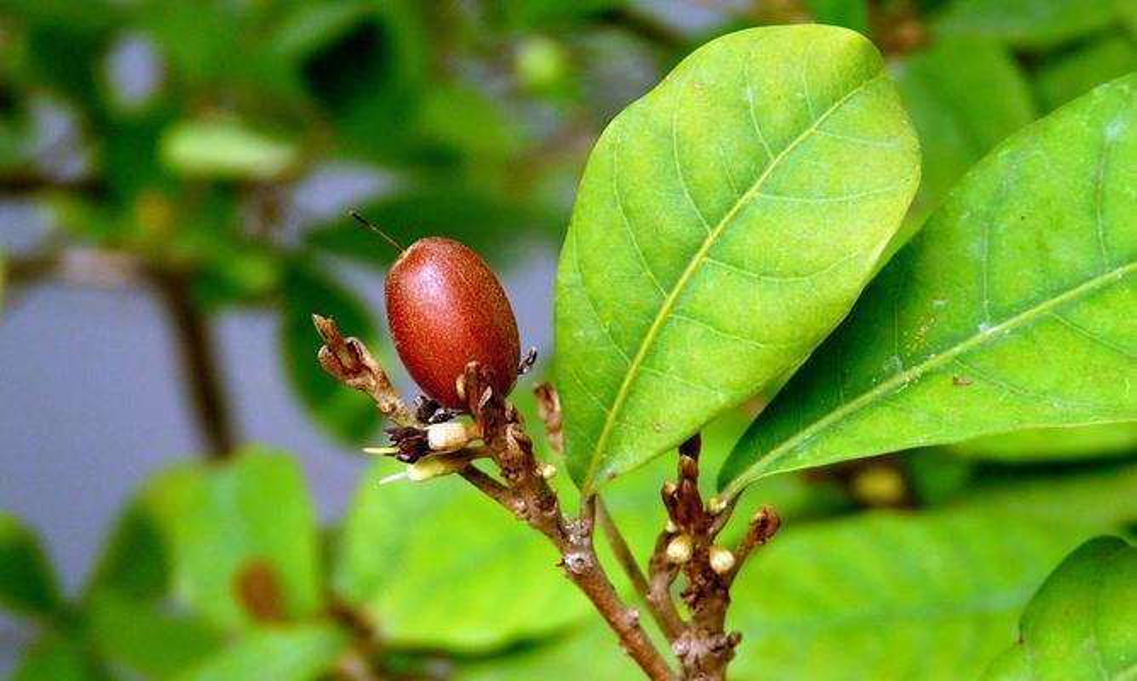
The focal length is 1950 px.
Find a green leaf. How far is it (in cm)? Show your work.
Pixel: (722, 237)
Endpoints: (569, 465), (858, 36)
Size in the image = sqrt((858 - 569)**2 + (465 - 36)**2) = 517 px
Real size ~ 6.6 cm
Distance = focal length * real size / size in the image = 1950 * 6.6 / 517 = 24.9 cm
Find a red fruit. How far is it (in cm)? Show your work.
Pixel: (450, 319)
Endpoints: (416, 242), (499, 394)
Size in the image = sqrt((499 - 416)**2 + (394 - 242)**2) = 173 px
Real size ~ 2.2 cm
Distance = focal length * real size / size in the image = 1950 * 2.2 / 173 = 24.8 cm
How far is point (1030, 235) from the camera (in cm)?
25.2
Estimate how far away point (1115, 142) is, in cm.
24.7
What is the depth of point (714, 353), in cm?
25.3
